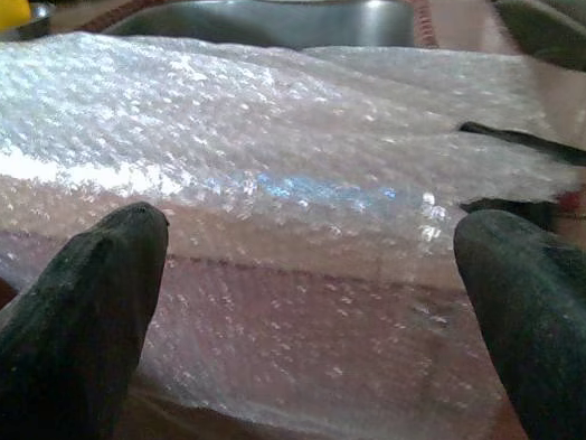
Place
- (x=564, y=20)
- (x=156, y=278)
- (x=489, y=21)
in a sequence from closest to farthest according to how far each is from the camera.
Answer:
1. (x=156, y=278)
2. (x=489, y=21)
3. (x=564, y=20)

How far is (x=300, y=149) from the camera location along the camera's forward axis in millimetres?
244

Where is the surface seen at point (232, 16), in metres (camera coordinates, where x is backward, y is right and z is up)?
(-0.661, -0.093, 0.309)

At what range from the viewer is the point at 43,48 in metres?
0.373

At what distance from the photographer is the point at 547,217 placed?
0.217 meters

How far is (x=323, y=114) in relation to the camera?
0.851 feet

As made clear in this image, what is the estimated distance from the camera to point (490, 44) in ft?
1.375

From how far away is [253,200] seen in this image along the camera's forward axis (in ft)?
0.777

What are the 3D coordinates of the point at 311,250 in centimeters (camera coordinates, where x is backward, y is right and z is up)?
(-24.7, 0.9, -1.6)

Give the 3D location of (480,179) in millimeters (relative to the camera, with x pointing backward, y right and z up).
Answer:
(-222, 91, 20)

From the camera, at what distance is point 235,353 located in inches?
14.54

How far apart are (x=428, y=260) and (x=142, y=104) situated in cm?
19.6

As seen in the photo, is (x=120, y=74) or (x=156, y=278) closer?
(x=156, y=278)

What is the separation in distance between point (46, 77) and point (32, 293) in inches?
12.59

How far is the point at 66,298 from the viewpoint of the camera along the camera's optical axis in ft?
0.204

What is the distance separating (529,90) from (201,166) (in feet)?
0.689

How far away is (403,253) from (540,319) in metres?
0.162

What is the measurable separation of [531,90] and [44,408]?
31.1 cm

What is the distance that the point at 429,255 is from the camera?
230 mm

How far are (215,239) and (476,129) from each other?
0.519ft

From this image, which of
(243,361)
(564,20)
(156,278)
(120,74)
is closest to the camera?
(156,278)

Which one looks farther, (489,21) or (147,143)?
(489,21)

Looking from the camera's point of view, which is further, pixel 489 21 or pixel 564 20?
pixel 564 20
